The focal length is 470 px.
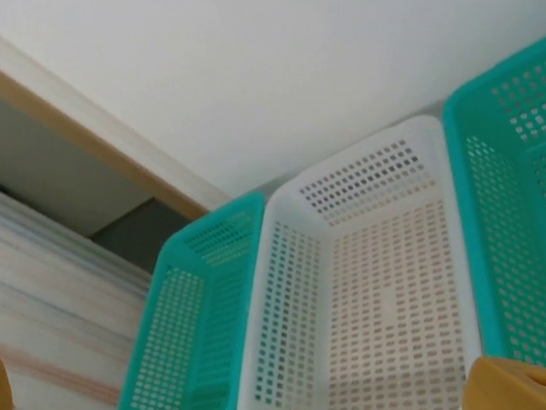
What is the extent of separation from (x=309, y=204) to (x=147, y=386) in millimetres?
378

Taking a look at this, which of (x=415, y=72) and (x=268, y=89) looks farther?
(x=268, y=89)

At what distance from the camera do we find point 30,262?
0.872 meters

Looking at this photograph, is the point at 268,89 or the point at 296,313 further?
the point at 268,89

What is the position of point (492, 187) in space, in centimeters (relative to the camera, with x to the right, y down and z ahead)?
(21.8, -1.7, 48.6)

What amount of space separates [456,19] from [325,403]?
0.470 metres

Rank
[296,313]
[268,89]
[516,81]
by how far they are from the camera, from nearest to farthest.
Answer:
[516,81] → [296,313] → [268,89]

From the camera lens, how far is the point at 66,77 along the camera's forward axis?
2.281 ft

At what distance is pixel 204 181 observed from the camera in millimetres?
873

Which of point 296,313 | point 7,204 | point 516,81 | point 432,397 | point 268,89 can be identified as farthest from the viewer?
point 7,204

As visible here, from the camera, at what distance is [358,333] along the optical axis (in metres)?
0.576

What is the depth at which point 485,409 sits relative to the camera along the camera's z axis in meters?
0.091

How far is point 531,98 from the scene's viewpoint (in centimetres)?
51.8

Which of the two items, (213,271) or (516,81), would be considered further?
(213,271)

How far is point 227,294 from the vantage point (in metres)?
0.807

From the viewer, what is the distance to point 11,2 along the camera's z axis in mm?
599

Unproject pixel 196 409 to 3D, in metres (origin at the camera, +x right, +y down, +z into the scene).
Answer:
(-0.120, 0.316, 0.709)

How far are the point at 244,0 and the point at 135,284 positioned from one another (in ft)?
2.234

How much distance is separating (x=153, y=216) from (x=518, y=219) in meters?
3.069

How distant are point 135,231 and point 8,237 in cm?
261.9

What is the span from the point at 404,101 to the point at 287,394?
41.2 cm

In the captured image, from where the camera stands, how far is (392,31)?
0.573 metres

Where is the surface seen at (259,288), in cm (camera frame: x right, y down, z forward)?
(-1.8, 10.7, 59.5)
